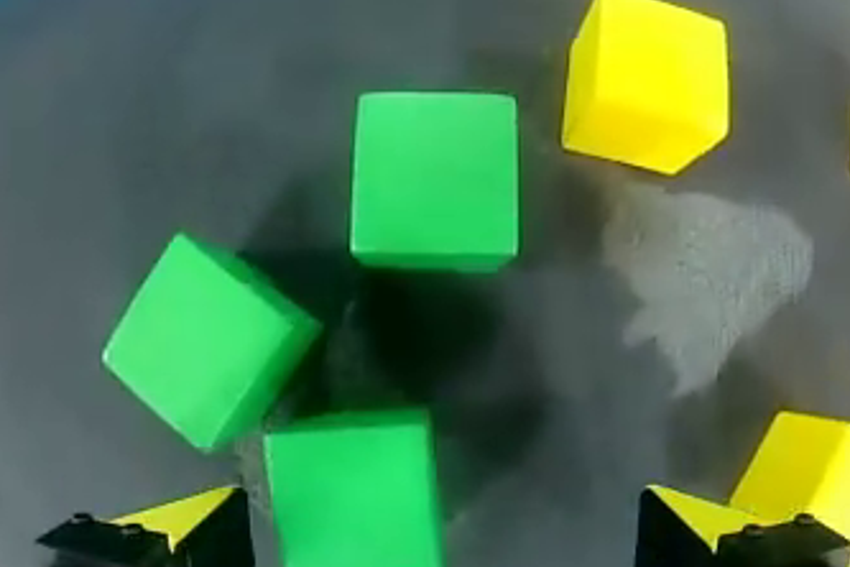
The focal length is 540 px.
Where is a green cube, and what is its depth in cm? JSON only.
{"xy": [437, 157], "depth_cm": 9.0}
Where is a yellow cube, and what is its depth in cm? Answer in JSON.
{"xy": [647, 80], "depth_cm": 9.4}
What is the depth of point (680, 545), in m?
0.083
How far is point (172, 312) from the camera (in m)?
0.086
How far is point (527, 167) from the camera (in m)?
0.118
